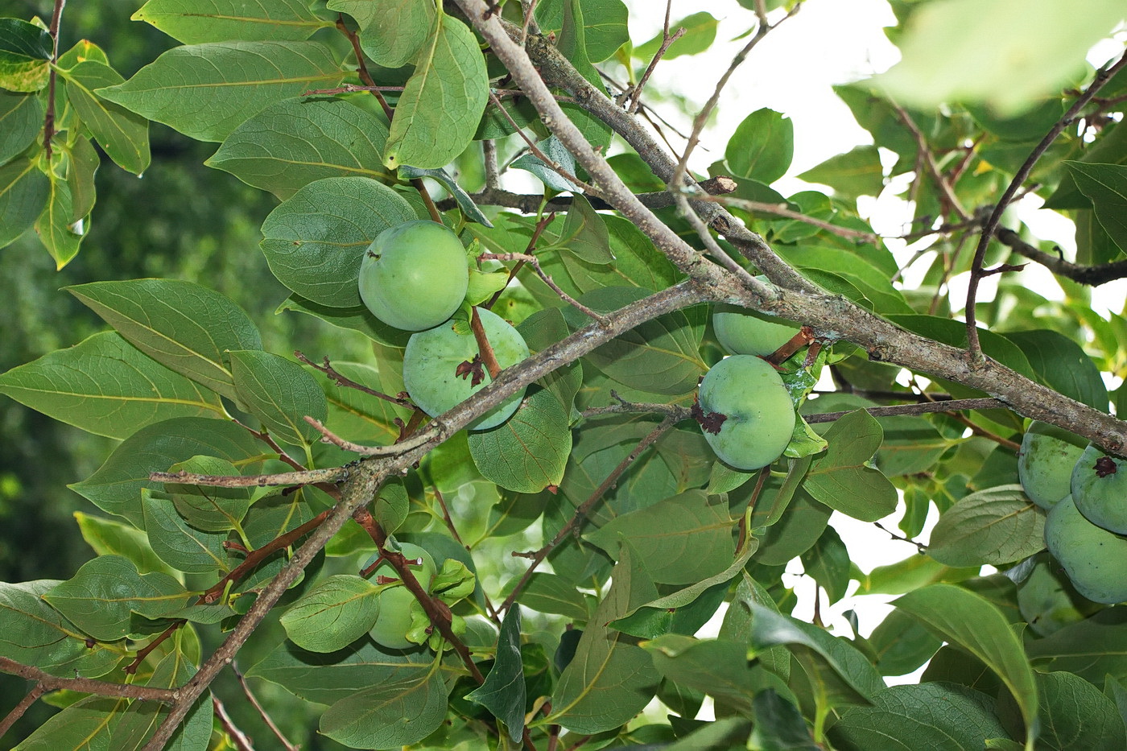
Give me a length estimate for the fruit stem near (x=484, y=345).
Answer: 2.8 centimetres
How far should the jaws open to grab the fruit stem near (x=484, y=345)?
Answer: 0.5 centimetres
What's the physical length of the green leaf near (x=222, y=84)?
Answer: 10.1 centimetres
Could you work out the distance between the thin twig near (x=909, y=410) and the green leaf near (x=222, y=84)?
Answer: 31.1 centimetres
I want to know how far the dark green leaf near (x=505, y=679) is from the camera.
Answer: 42.5 centimetres
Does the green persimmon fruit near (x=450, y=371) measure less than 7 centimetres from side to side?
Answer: yes
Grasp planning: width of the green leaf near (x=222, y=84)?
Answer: 3.8 centimetres
